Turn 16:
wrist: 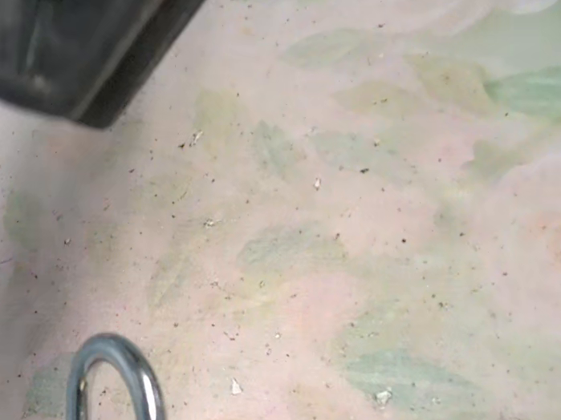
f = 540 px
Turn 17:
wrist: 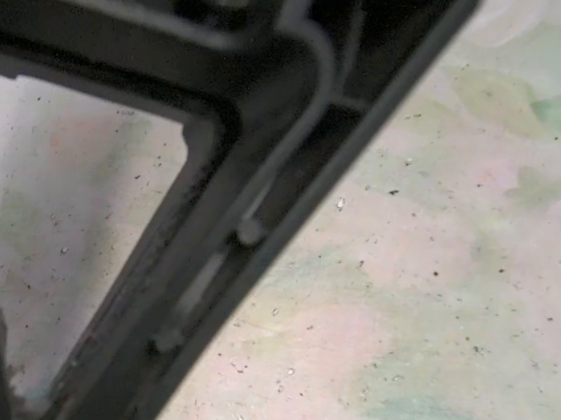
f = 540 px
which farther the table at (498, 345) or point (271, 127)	the table at (498, 345)
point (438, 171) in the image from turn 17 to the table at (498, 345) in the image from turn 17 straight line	0.08 metres
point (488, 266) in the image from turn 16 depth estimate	0.29 metres
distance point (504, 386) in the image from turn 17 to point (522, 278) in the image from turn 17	0.05 metres
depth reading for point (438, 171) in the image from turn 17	0.30 metres
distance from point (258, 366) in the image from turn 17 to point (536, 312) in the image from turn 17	0.11 metres
